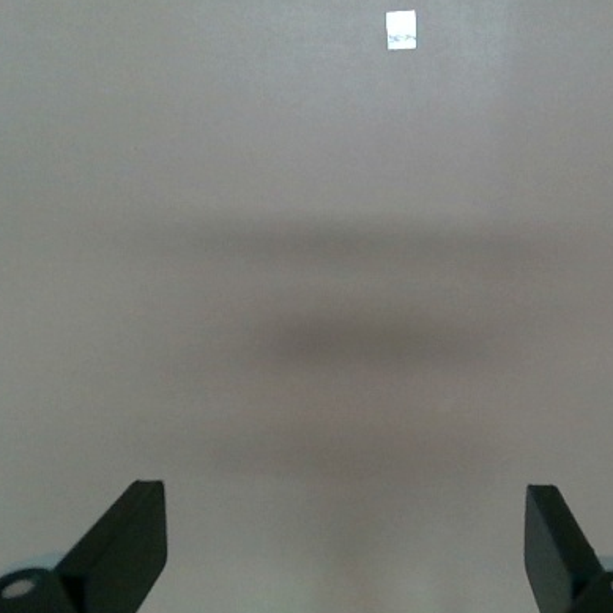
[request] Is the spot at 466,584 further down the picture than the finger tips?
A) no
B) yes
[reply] B
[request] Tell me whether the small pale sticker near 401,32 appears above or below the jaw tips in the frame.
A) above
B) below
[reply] A
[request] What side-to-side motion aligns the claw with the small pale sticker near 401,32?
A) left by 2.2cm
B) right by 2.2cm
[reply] B
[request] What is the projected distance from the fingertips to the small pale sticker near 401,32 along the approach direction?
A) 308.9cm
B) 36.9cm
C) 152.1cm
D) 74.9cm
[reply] B
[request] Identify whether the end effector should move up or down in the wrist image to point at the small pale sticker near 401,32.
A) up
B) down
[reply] A
